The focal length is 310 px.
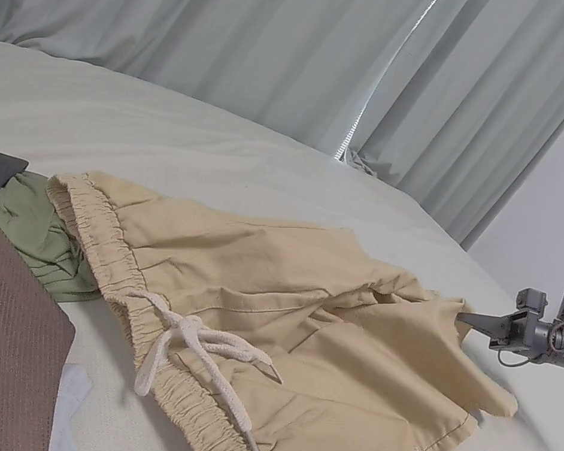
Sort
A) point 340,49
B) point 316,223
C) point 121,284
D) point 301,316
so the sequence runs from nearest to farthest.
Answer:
1. point 121,284
2. point 301,316
3. point 316,223
4. point 340,49

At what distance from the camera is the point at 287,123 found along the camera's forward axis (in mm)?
1288

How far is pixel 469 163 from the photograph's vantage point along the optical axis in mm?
1639

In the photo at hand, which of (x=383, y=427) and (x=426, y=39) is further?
(x=426, y=39)

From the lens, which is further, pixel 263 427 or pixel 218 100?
pixel 218 100

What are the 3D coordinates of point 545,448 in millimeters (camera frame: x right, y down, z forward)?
(395, 315, 275)

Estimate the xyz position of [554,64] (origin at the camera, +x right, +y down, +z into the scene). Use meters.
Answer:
(1.481, -1.055, 1.345)

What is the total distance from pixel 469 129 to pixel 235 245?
174.8cm

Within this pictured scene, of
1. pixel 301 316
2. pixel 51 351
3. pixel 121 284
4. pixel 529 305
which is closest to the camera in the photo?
pixel 51 351

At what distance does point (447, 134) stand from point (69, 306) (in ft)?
5.790

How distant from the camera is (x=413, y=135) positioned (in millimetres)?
1460

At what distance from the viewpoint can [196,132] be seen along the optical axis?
70.5 centimetres

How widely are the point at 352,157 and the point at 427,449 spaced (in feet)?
4.493

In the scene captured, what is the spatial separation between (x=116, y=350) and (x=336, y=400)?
17.3 centimetres

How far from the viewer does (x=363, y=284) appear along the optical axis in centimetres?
28.0

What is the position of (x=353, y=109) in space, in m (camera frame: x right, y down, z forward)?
(0.291, -0.506, 1.321)

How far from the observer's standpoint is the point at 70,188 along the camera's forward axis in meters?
0.217

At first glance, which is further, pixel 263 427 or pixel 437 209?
pixel 437 209

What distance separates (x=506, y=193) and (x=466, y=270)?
1.403 meters

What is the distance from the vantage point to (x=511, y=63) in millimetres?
1313

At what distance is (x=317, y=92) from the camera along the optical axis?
4.078 feet

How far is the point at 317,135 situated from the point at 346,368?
1.220 metres

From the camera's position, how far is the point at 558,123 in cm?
160.2
